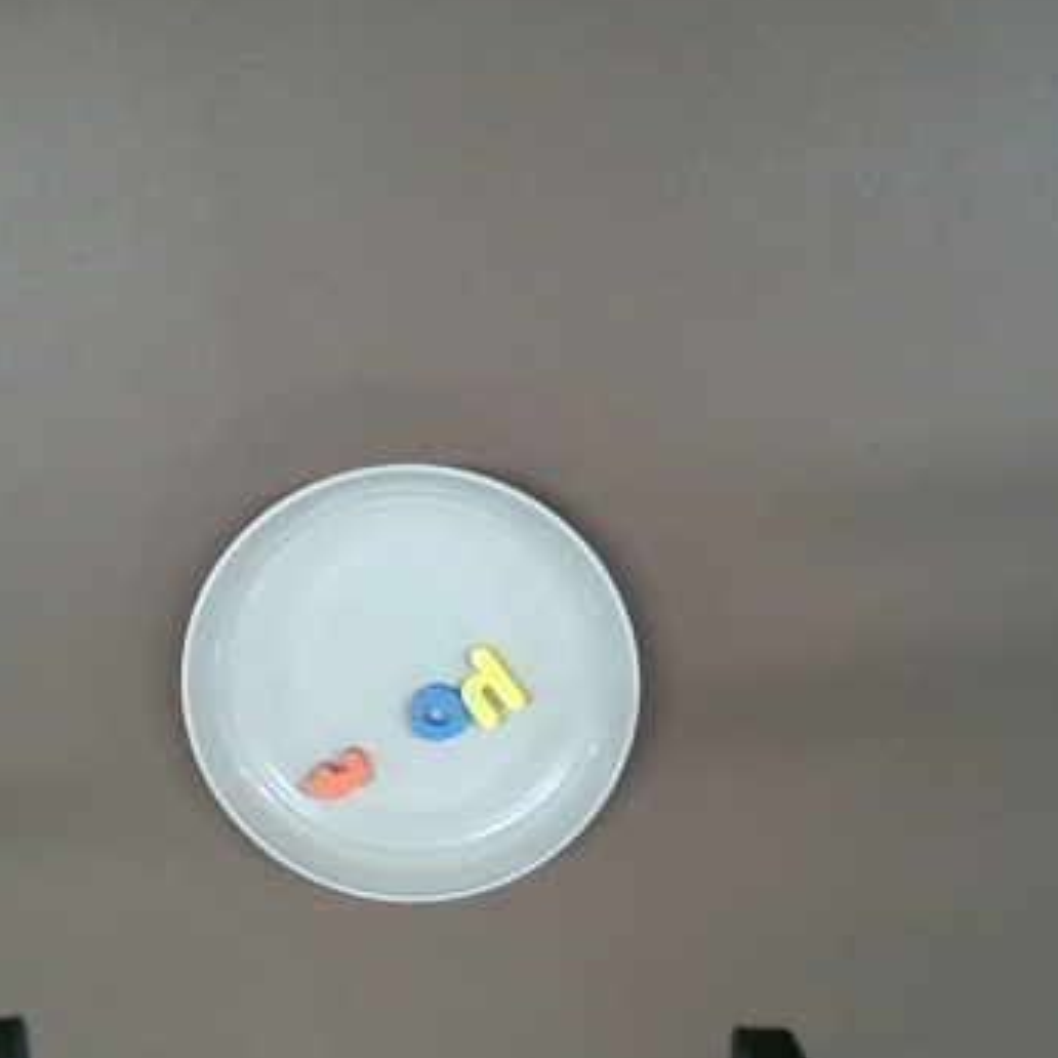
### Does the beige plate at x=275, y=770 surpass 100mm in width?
Yes

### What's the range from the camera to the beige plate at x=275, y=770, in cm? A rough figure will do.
Somewhere near 54cm.

